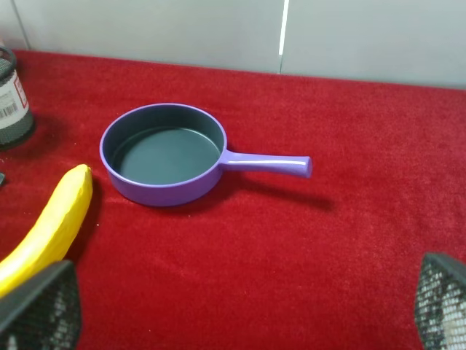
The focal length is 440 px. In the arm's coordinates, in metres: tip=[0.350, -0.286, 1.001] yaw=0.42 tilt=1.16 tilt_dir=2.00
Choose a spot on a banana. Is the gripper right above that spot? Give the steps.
Banana: pixel (46, 243)
Spot straight below the gripper: below the picture
Offset right in the picture ≈ -0.168 m
Offset up in the picture ≈ 0.182 m
Picture right, in the arm's axes = (cos(yaw), sin(yaw)) = (cos(0.42), sin(0.42)) = (0.913, 0.408)
Picture up, in the arm's axes = (-sin(yaw), cos(yaw)) = (-0.408, 0.913)
Move = offset right × picture right + offset up × picture up = -0.168 × (0.913, 0.408) + 0.182 × (-0.408, 0.913) = (-0.228, 0.098) m
Target = tip + move = (0.350, -0.286) + (-0.228, 0.098) = (0.122, -0.188) m
Length of the move = √((-0.228)² + 0.098²) = 0.248 m
Lined up (within 0.02 m)? 0.248 ≥ 0.02, so no
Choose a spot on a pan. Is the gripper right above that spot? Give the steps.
Pan: pixel (165, 154)
Spot straight below the gripper: below the picture
Offset right in the picture ≈ -0.076 m
Offset up in the picture ≈ 0.337 m
Picture right, in the arm's axes = (cos(yaw), sin(yaw)) = (cos(0.42), sin(0.42)) = (0.913, 0.408)
Picture up, in the arm's axes = (-sin(yaw), cos(yaw)) = (-0.408, 0.913)
Move = offset right × picture right + offset up × picture up = -0.076 × (0.913, 0.408) + 0.337 × (-0.408, 0.913) = (-0.207, 0.277) m
Target = tip + move = (0.350, -0.286) + (-0.207, 0.277) = (0.143, -0.009) m
Length of the move = √((-0.207)² + 0.277²) = 0.346 m
Lined up (within 0.02 m)? 0.346 ≥ 0.02, so no
